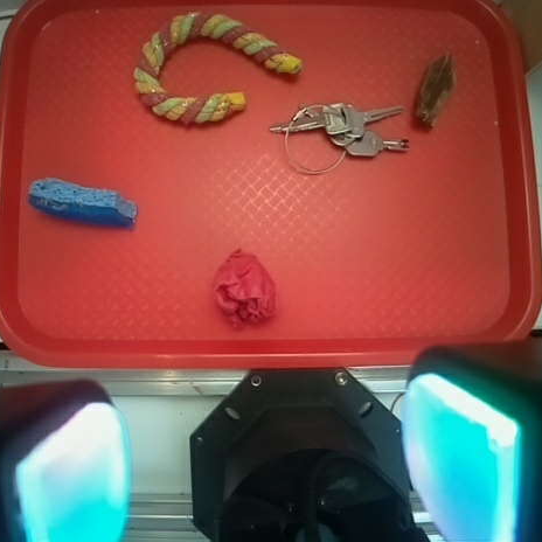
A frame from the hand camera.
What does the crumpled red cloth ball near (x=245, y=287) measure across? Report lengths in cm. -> 3.8 cm
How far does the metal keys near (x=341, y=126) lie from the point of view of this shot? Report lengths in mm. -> 284 mm
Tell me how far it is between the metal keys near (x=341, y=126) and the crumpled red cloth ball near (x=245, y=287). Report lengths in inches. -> 5.6 in
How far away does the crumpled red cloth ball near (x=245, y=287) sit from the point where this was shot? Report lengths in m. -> 0.240 m
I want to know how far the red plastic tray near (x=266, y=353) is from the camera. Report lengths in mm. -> 269 mm
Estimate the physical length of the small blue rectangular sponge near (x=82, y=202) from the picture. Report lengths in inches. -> 2.9 in
